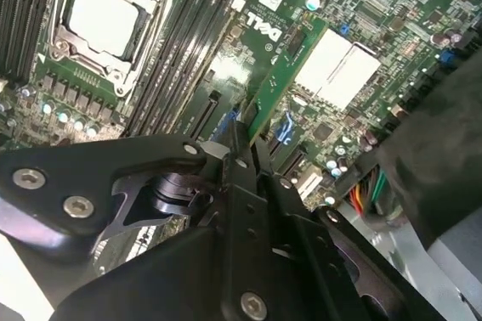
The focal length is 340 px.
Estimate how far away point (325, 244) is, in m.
0.096
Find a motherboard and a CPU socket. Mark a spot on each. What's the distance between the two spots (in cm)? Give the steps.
Motherboard: at (257, 40), depth ≈ 23.5 cm
CPU socket: at (111, 6), depth ≈ 22.9 cm
Difference in the image plane ≈ 10.3 cm
Depth difference = 23.5 − 22.9 = 0.6 cm
Straight-line distance = √(difference in the image plane² + depth difference²) = √(10.3² + 0.6²) = 10.3 cm
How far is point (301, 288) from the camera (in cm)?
8.5
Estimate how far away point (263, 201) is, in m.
0.104
